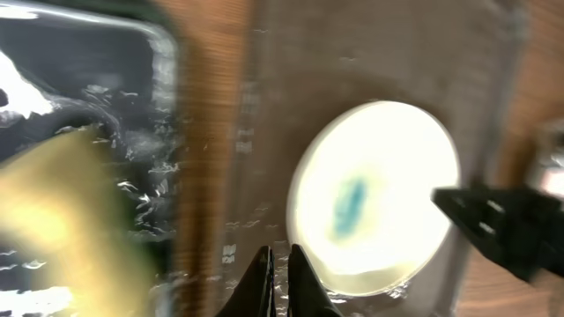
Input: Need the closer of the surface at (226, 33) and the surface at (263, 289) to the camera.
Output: The surface at (263, 289).
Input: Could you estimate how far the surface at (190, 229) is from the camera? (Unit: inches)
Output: 8.9 in.
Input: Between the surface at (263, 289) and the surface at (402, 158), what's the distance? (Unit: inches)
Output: 9.9 in.
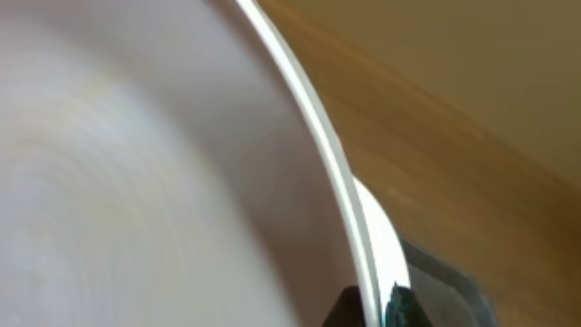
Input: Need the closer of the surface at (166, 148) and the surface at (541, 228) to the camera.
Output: The surface at (166, 148).
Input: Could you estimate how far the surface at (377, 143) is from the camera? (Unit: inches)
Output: 22.5 in.
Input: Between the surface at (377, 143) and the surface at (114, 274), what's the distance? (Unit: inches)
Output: 17.8 in.
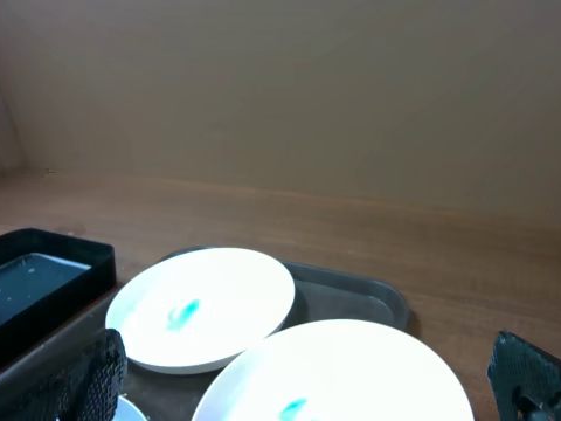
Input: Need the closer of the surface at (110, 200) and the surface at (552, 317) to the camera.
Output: The surface at (552, 317).
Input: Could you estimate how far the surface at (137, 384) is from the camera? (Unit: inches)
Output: 12.6 in.
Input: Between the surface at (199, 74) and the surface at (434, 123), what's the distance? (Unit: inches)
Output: 15.8 in.
